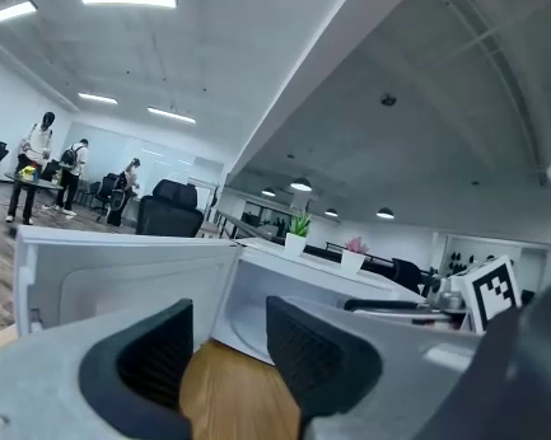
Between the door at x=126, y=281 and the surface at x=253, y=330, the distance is 38.2 centimeters.
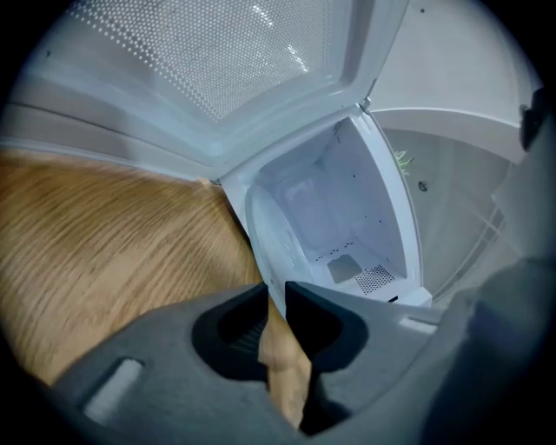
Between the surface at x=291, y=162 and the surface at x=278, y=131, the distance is 20.0 centimeters.
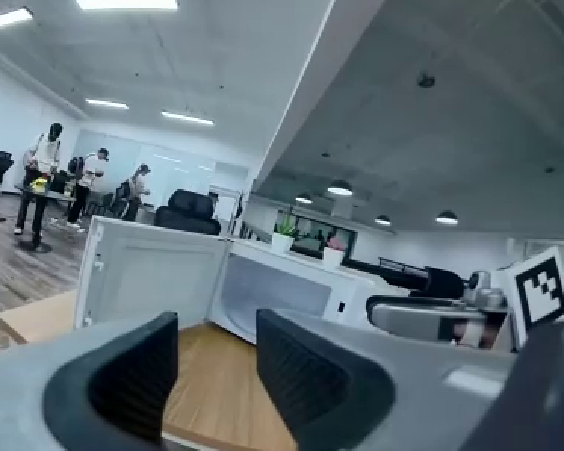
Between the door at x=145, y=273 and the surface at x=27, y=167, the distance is 321.5 centimeters.
